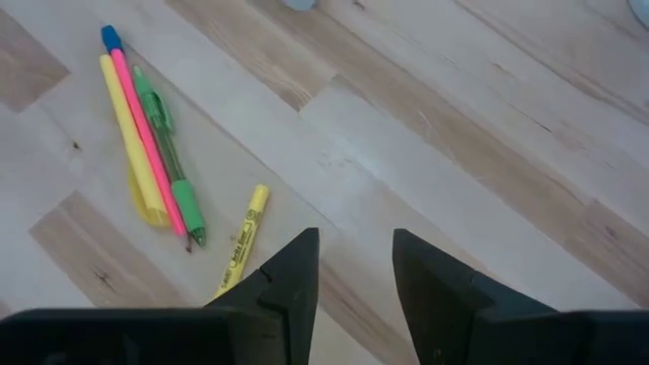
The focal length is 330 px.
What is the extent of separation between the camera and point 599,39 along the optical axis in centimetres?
25.9

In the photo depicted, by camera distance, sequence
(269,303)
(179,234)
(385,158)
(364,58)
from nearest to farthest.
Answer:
1. (269,303)
2. (179,234)
3. (385,158)
4. (364,58)

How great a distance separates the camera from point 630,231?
218mm

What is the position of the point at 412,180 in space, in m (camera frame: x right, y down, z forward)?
(0.059, -0.002, 0.224)

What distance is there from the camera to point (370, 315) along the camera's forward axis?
0.201 meters

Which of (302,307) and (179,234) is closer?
(302,307)

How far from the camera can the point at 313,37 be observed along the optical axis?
25.3 centimetres

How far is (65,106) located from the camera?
9.16 inches

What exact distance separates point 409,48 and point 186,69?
0.169 m

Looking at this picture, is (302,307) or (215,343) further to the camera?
(302,307)

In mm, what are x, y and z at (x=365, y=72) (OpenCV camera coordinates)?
(30, -83, 246)

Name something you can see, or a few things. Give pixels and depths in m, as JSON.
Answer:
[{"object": "short yellow marker", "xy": [242, 238], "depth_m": 0.205}]

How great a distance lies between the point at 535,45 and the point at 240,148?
0.789 ft

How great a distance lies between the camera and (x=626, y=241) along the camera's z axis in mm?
216

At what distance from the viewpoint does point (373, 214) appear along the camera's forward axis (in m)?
0.218

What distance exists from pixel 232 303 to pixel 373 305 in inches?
6.27

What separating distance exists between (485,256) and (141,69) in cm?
27.3

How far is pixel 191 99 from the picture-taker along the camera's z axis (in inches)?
9.31
